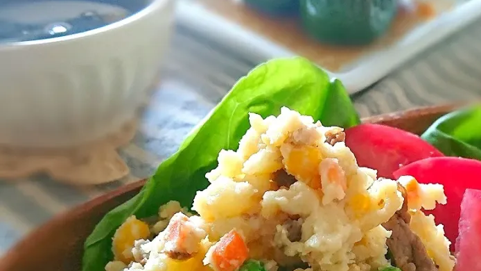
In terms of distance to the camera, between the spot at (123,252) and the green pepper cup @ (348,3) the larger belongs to the green pepper cup @ (348,3).
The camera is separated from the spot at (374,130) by 0.408 m.
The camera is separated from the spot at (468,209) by 0.380 m.
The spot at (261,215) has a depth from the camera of 0.357 m.
